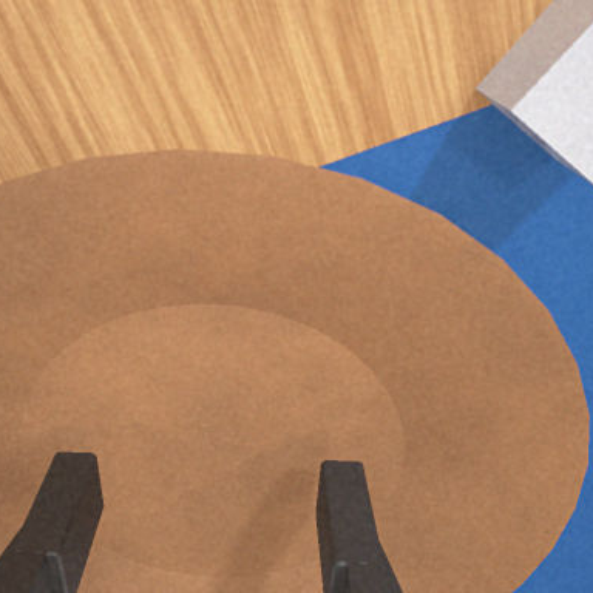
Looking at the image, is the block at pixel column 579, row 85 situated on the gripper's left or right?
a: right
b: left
a
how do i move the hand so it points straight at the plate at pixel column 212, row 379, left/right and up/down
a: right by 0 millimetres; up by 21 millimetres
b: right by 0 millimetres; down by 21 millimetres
a
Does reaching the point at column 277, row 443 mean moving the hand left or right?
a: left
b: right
b
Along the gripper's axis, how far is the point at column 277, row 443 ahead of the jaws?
15 millimetres
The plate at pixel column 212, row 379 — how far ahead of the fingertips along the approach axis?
14 millimetres
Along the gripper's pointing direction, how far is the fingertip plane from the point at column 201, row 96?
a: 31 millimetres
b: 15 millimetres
b
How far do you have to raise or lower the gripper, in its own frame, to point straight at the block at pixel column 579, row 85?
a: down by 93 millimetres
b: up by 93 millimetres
b
